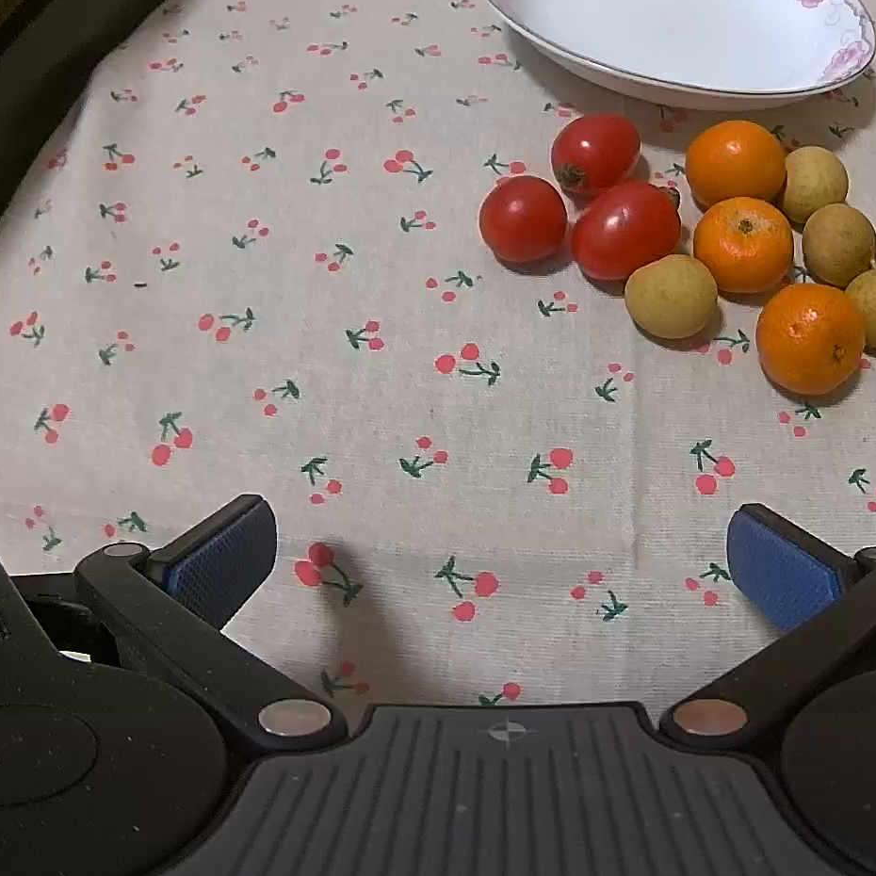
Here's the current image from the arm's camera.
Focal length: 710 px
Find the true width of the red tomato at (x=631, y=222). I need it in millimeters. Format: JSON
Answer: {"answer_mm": 36}
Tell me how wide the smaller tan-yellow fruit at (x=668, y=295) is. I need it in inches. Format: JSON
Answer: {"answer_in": 1.1}
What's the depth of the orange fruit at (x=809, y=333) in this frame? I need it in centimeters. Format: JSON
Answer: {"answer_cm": 19.1}
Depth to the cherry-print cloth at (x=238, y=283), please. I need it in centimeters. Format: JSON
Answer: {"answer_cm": 22.8}
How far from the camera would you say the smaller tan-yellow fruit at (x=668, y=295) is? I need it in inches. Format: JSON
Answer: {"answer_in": 8.1}
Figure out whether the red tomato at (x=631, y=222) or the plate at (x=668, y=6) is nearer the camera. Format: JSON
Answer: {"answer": "red tomato"}
